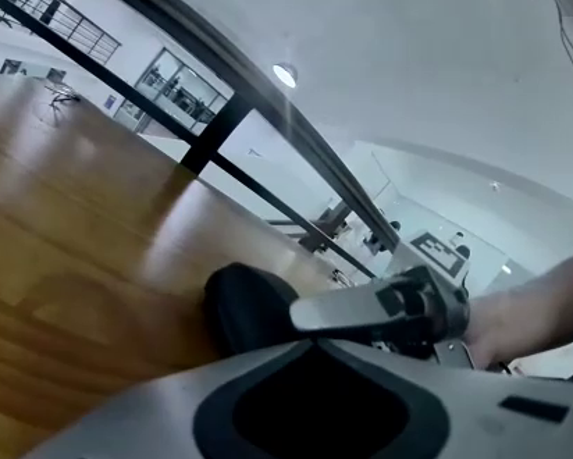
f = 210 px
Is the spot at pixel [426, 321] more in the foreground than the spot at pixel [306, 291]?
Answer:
Yes.
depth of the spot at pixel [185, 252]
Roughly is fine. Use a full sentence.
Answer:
The spot at pixel [185, 252] sits 0.20 meters from the camera.
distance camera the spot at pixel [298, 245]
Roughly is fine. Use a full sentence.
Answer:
Along the camera's viewing axis, the spot at pixel [298, 245] is 0.63 meters out.
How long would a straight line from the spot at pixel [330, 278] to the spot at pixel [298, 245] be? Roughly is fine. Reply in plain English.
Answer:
Straight-line distance, the spot at pixel [330, 278] to the spot at pixel [298, 245]: 0.14 meters.
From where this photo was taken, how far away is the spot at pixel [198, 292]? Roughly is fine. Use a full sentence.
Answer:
The camera sees the spot at pixel [198, 292] at a depth of 0.16 meters.
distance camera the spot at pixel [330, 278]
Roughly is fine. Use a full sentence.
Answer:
In this image, the depth of the spot at pixel [330, 278] is roughly 0.56 meters.
